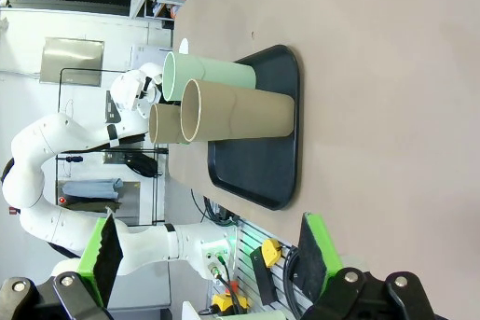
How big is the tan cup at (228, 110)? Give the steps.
Real span ≈ 16.8 cm
Opposite edges: (181, 110), (294, 110)
Apparent span = 294 − 181 = 113 px
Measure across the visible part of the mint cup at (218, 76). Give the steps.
Real span ≈ 16.8 cm
Opposite edges: (162, 76), (254, 76)
Apparent span = 254 − 162 = 92 px
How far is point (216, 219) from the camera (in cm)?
101.2
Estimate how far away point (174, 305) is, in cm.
419.8
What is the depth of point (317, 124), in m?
0.448
